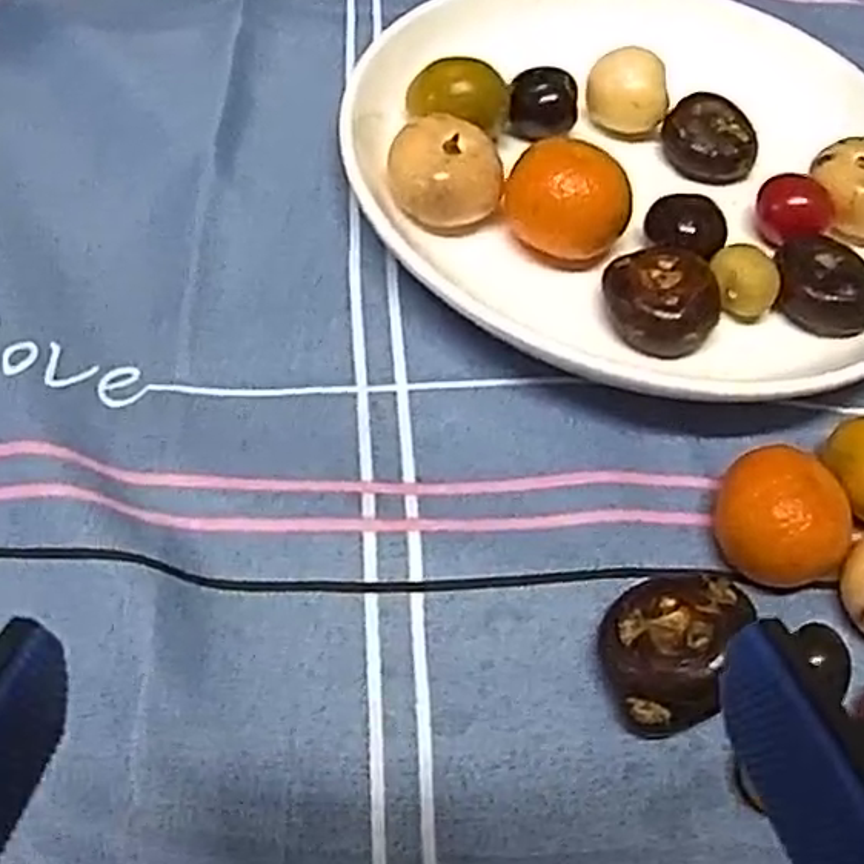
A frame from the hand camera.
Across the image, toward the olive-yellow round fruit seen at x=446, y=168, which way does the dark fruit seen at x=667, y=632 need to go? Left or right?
left
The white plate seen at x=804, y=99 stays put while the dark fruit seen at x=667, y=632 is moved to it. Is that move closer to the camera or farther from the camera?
farther
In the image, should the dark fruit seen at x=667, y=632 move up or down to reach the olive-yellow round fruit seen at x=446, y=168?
up
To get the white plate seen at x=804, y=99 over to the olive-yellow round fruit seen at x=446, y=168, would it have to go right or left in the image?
left
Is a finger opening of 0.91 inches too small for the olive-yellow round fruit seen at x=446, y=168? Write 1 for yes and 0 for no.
1
